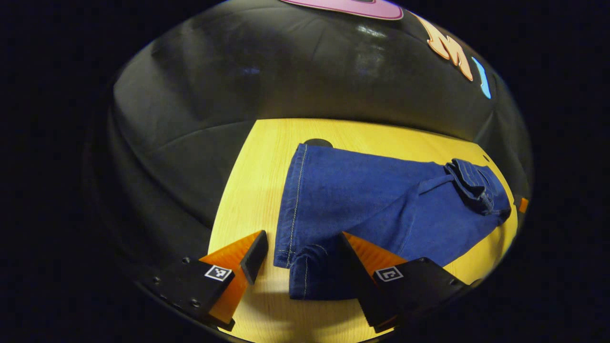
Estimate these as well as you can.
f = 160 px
### how far past the cuffs located at x=305, y=266 is the surface at x=271, y=107, depth-wise
Answer in inches. A rough figure will do. Digits only.
8

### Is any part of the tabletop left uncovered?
Yes, some of the tabletop is bare.

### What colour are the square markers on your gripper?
They are black and white.

### Less than 44 in between the lens and the surface at x=208, y=194? Return a boolean.
True

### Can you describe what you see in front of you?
A blue denim garment is lying on a light wooden table, with its far end bunched up. My two gripper fingers are at the near edge of the view, close to the garment. Dark material surrounds the table, and a few colourful letter-like shapes show at the top.

### Tell me if the yellow table located at x=252, y=190 is beyond 4 in from the camera. Return a boolean.
True

### How far does the camera sit from the surface at x=422, y=144 in inches? A rough figure will do. Digits only.
13

